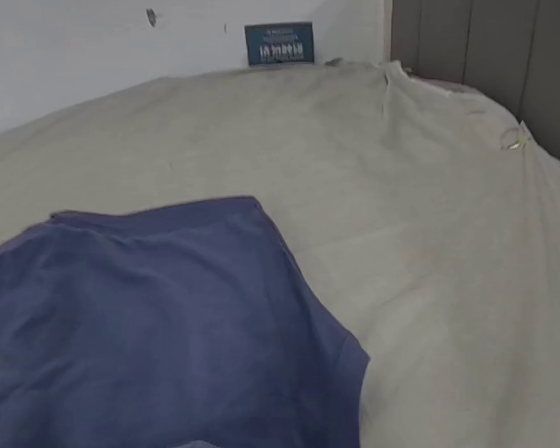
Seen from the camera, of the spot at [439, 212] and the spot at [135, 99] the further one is the spot at [135, 99].
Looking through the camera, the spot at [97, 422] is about 0.173 metres away.
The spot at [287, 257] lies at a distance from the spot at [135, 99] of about 0.635 metres.
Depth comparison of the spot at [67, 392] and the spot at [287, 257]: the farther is the spot at [287, 257].
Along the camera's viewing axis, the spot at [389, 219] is 0.328 metres out.
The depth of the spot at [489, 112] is 0.503 metres.
